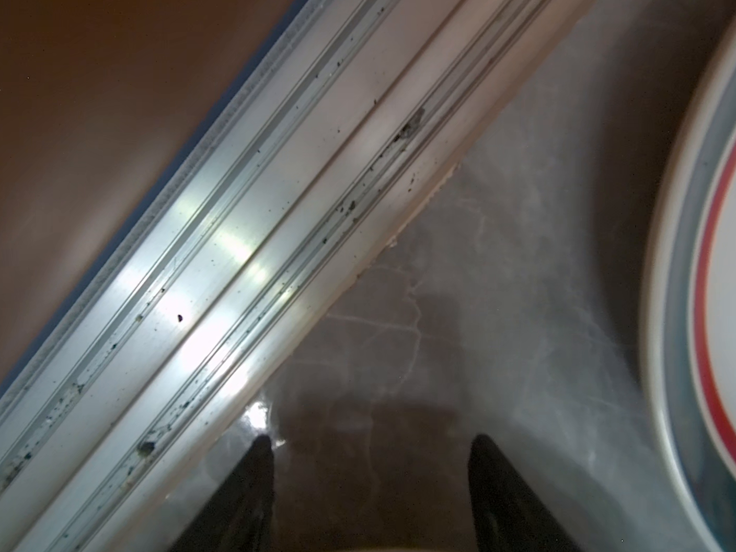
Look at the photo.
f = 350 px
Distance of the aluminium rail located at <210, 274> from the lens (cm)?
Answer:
~10.7 cm
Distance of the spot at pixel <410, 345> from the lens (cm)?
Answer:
~10.2 cm
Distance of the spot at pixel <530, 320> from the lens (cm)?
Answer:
~10.1 cm
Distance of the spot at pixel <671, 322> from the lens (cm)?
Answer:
~8.0 cm
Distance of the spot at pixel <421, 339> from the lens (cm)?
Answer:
~10.2 cm
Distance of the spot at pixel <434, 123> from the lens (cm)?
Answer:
~9.4 cm
